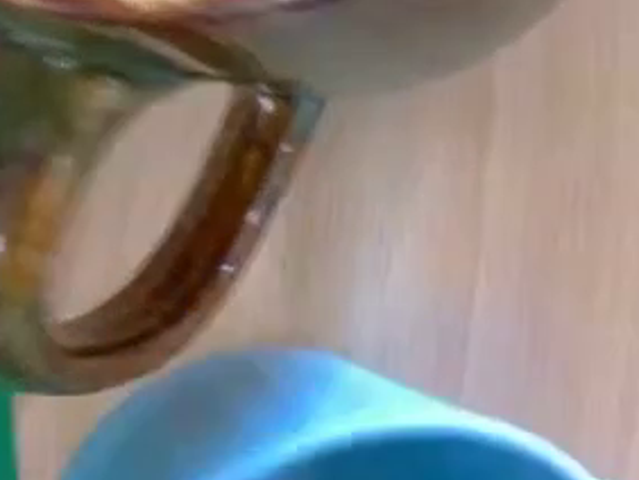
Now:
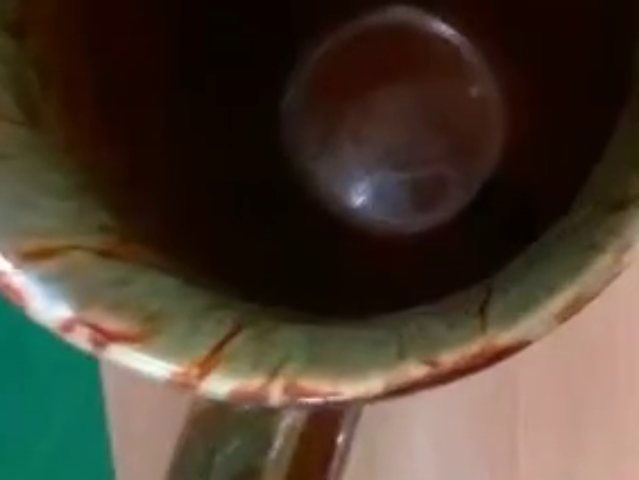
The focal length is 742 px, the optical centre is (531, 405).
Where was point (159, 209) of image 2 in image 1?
out of view
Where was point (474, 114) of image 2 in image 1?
out of view
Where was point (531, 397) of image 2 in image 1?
[499, 232]
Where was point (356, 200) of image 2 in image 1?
out of view
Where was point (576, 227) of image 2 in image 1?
out of view
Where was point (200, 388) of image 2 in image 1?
moved
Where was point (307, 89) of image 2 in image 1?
out of view
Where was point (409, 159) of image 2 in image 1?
out of view
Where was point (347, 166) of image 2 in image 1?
out of view
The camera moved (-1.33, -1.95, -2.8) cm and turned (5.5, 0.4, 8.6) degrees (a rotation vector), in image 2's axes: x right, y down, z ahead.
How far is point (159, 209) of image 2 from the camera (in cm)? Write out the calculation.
In image 1: out of view, so can't triangulate
Estimated depth ≈ 11.0 cm
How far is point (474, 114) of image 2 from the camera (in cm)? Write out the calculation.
In image 1: out of view, so can't triangulate
Estimated depth ≈ 17.2 cm
